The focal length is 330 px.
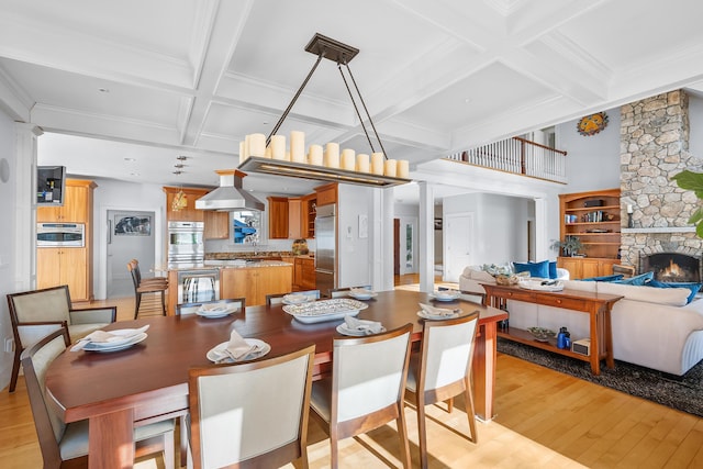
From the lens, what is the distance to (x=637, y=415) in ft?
7.72

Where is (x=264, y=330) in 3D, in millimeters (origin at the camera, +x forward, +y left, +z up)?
(1885, 497, -544)

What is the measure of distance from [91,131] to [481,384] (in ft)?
14.1

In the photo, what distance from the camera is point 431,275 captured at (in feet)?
19.9

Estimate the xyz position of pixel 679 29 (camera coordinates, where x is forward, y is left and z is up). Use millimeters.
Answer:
(2201, -2181, 1367)

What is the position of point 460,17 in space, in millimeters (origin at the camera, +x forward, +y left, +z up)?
(1907, -630, 1254)

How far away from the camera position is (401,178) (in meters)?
2.66

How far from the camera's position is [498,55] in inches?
86.0

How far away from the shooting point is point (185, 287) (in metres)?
4.70

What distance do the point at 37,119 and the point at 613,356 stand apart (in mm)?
5981

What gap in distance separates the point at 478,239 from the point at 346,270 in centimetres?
433

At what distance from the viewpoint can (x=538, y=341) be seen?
11.6ft

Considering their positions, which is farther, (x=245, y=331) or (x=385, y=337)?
(x=245, y=331)

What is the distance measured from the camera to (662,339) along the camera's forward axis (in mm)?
2906

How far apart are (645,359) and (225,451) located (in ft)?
12.0

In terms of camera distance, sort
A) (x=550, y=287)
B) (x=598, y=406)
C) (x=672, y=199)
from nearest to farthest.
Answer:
1. (x=598, y=406)
2. (x=550, y=287)
3. (x=672, y=199)

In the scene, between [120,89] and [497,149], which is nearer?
[120,89]

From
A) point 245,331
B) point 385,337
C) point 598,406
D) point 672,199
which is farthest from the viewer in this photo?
point 672,199

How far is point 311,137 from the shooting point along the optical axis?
13.6ft

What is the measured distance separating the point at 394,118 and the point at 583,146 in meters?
7.11

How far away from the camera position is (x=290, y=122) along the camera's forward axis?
12.2 feet

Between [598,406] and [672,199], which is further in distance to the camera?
[672,199]

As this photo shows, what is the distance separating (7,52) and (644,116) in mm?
9507
